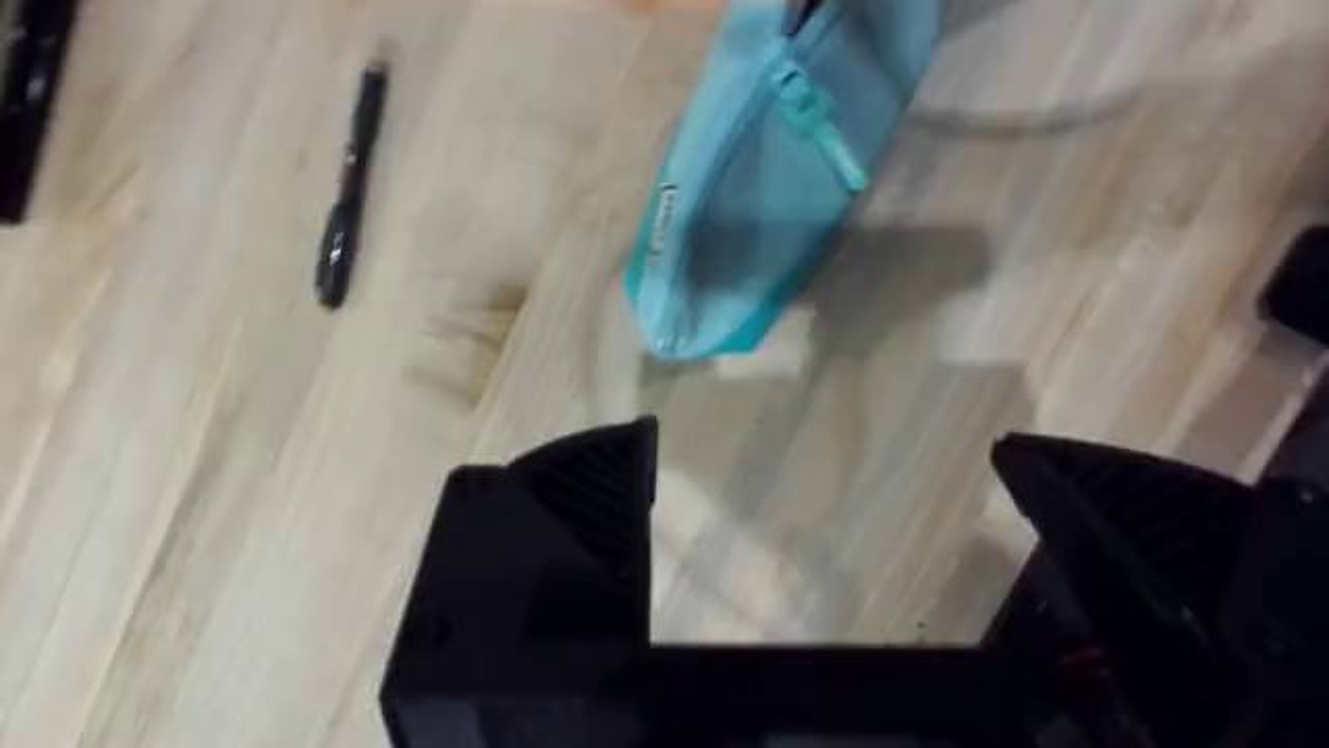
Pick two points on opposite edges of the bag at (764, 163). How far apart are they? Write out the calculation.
Actual span ≈ 8.4 cm
Opposite edges: (680, 128), (852, 201)
Span in the image = √((852 − 680)² + (201 − 128)²) = 187 px
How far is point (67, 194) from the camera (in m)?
0.437
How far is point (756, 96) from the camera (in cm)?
28.9
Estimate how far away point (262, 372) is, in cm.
43.0
